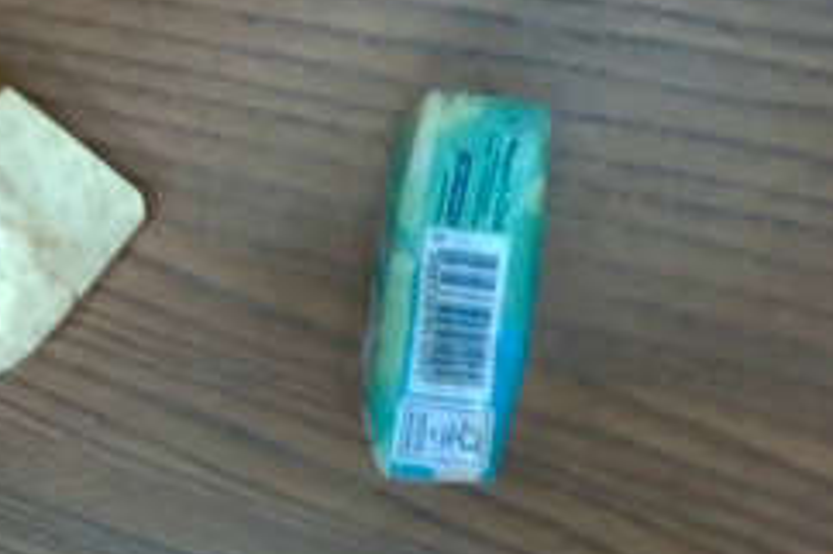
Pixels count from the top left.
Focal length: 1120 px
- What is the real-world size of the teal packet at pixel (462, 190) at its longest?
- Roughly 7.3 centimetres at its longest.
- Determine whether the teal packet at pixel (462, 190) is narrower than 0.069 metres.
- Yes
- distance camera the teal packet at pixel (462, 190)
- About 21.3 centimetres.
